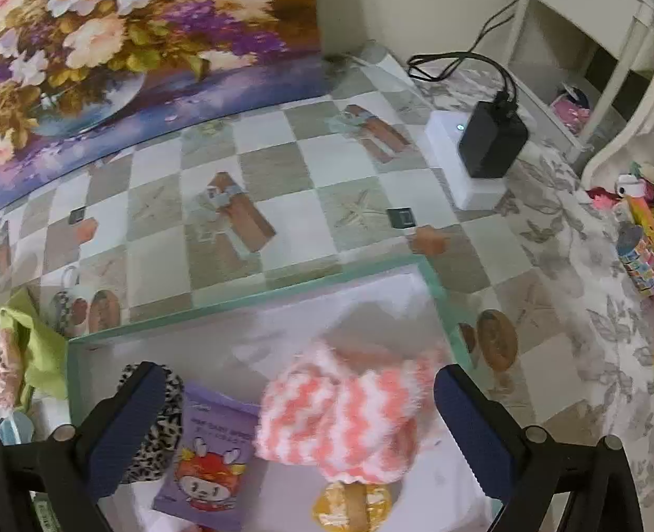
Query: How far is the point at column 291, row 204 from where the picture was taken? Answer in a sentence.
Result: In this image, the depth of the point at column 291, row 204 is roughly 286 millimeters.
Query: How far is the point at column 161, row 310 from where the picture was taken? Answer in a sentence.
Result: In this image, the depth of the point at column 161, row 310 is roughly 242 millimeters.
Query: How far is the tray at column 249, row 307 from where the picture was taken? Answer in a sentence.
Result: In this image, the depth of the tray at column 249, row 307 is roughly 232 millimeters.
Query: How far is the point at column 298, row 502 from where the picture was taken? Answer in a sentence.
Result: In this image, the depth of the point at column 298, row 502 is roughly 184 millimeters.
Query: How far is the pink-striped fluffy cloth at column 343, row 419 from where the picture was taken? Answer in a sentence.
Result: In this image, the depth of the pink-striped fluffy cloth at column 343, row 419 is roughly 140 millimeters.
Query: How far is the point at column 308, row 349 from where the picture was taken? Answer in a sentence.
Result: In this image, the depth of the point at column 308, row 349 is roughly 197 millimeters.
